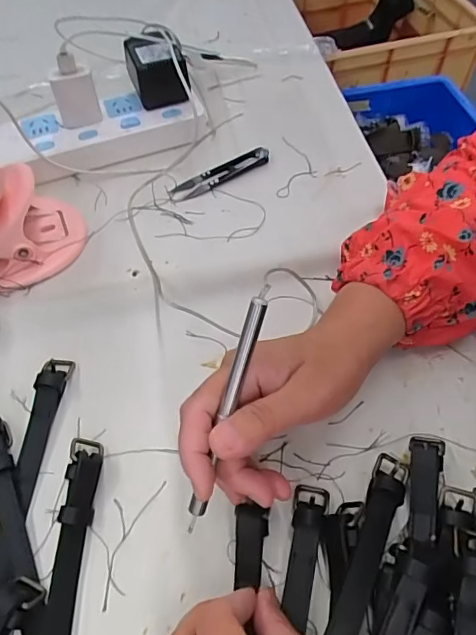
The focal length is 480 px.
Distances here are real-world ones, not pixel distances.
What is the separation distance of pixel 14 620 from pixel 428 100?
1121mm

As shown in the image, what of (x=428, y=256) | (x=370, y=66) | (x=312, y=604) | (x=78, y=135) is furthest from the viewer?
(x=370, y=66)

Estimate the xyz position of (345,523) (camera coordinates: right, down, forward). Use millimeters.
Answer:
(63, 121, 283)

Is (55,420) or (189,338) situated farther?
(189,338)

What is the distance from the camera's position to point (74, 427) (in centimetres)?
33.5

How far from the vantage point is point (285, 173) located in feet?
1.486

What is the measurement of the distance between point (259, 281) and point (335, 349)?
127 mm

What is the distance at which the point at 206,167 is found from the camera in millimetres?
462

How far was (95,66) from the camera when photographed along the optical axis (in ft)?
1.747

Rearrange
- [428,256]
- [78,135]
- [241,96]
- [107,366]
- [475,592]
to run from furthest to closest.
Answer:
[241,96], [78,135], [107,366], [428,256], [475,592]

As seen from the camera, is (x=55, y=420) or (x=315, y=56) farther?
(x=315, y=56)

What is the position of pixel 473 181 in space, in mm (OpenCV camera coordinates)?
(166, -96, 341)

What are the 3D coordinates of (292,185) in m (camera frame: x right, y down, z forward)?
(0.050, -0.122, 0.447)

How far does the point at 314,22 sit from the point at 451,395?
149.3cm

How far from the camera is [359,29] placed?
1.352 meters

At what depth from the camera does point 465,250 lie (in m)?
0.315

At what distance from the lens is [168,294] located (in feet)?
1.245

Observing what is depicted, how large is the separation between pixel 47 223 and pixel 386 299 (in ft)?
0.951

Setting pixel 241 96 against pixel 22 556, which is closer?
pixel 22 556

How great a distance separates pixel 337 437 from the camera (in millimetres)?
327

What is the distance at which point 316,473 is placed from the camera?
12.45 inches

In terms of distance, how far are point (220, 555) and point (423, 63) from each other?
4.206ft

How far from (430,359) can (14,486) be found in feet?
0.982
